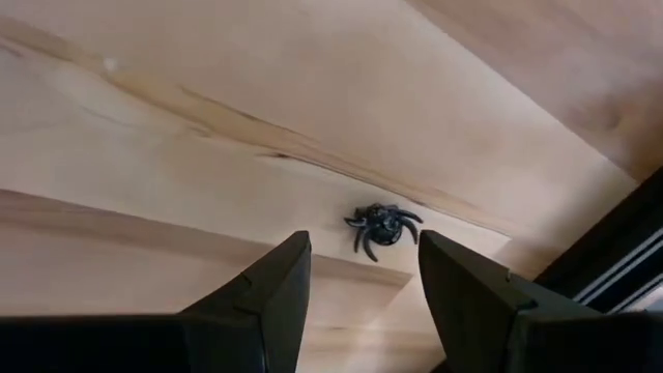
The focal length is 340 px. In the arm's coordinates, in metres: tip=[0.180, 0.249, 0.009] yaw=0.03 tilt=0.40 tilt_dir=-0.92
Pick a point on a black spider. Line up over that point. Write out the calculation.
Black spider: at (378, 219)
Where the gripper would land: (356, 210)
Offset right in the image ~ 0.009 m
Offset up in the image ~ -0.004 m
Image right, in the arm's axes = (cos(yaw), sin(yaw)) = (cos(0.03), sin(0.03)) = (1.000, 0.030)
Image up, in the arm's axes = (-sin(yaw), cos(yaw)) = (-0.030, 1.000)
Move = offset right * image right + offset up * image up = 0.009 * (1.000, 0.030) + (-0.004) * (-0.030, 1.000) = (0.009, -0.004) m
New position = tip + move = (0.180, 0.249) + (0.009, -0.004) = (0.189, 0.245) m
Length of the move = sqrt(0.009**2 + (-0.004)**2) = 0.010 m
Lined up already (within 0.02 m)? 0.010 < 0.02, so yes
